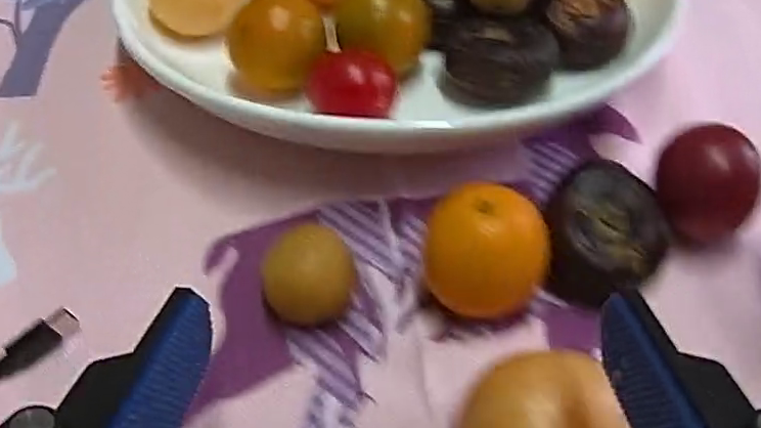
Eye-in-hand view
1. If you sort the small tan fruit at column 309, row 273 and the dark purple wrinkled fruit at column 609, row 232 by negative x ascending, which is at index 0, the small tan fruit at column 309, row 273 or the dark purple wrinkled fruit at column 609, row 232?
the dark purple wrinkled fruit
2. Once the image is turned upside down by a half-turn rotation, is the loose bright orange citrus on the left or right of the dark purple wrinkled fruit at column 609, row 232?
right
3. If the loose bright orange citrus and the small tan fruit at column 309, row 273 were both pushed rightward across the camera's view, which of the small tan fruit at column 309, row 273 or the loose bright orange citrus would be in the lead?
the loose bright orange citrus
